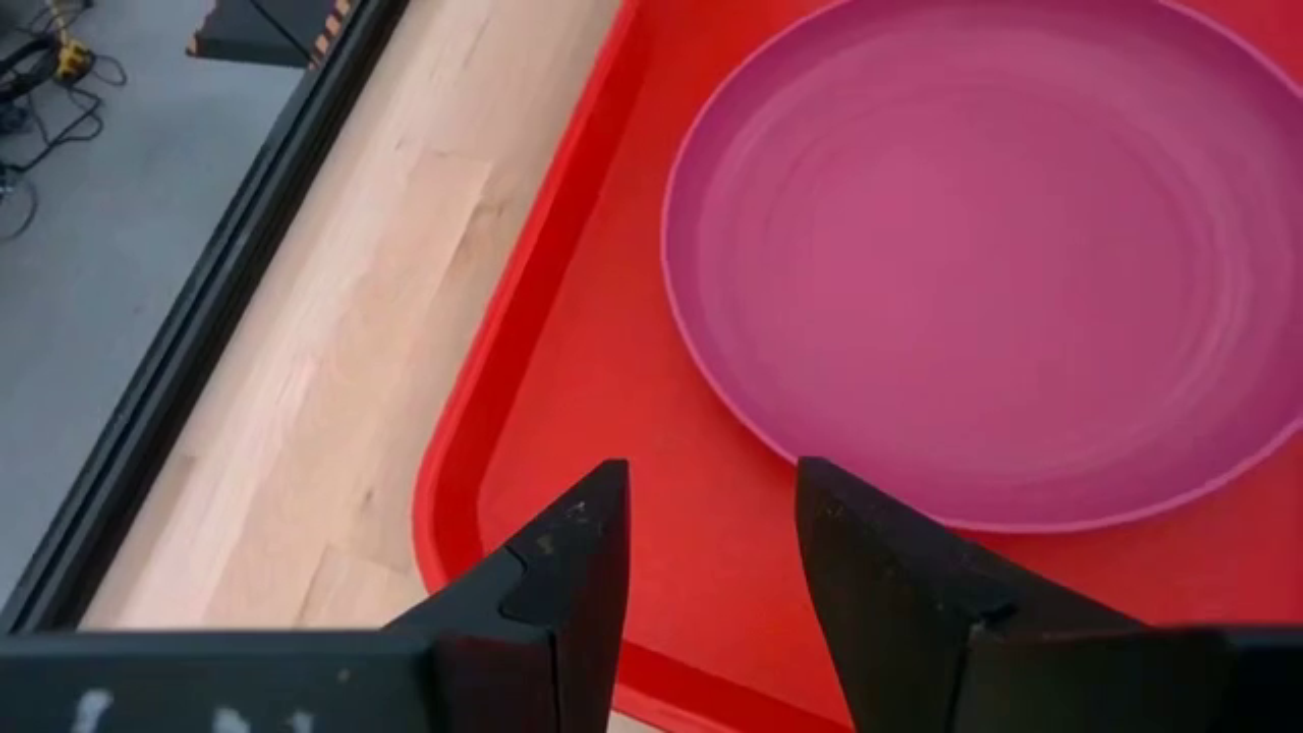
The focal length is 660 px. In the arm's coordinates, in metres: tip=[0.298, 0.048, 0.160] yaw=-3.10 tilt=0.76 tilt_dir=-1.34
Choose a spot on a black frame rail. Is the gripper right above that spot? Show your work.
Black frame rail: pixel (70, 562)
Spot straight below the gripper: (761, 579)
Offset right in the image ≈ -0.326 m
Offset up in the image ≈ 0.014 m
Image right, in the arm's axes = (cos(yaw), sin(yaw)) = (cos(-3.10), sin(-3.10)) = (-0.999, -0.042)
Image up, in the arm's axes = (-sin(yaw), cos(yaw)) = (0.042, -0.999)
Move = offset right × image right + offset up × image up = -0.326 × (-0.999, -0.042) + 0.014 × (0.042, -0.999) = (0.326, 0.000) m
Target = tip + move = (0.298, 0.048) + (0.326, 0.000) = (0.624, 0.048) m
Length of the move = √(0.326² + 0.000²) = 0.326 m
Lined up (within 0.02 m)? 0.326 ≥ 0.02, so no
